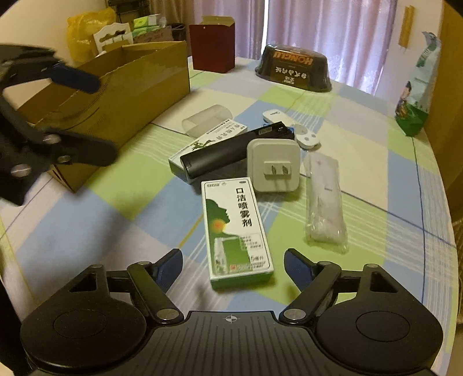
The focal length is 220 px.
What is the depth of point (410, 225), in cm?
23.2
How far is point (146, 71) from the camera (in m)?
0.30
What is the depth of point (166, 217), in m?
0.25
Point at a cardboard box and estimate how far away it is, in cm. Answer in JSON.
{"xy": [143, 77], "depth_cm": 30.7}
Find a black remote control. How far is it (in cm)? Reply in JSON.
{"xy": [200, 162], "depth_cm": 25.4}
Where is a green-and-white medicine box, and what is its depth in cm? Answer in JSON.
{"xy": [238, 253], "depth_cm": 18.6}
